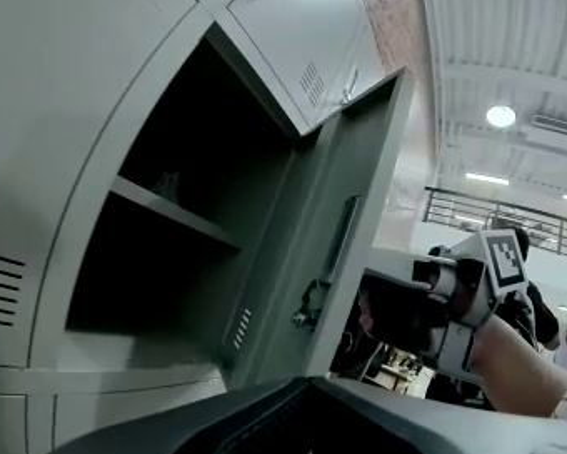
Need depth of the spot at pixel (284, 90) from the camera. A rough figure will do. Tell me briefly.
394 mm or so.
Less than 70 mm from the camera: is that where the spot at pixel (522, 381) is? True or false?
False
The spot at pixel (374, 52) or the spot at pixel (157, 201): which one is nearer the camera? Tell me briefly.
The spot at pixel (157, 201) is closer.
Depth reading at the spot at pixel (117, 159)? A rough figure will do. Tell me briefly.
Roughly 220 mm from the viewpoint.
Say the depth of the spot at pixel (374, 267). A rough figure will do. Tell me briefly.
About 206 mm.
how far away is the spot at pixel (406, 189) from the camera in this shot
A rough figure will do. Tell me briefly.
Estimated at 3144 mm.
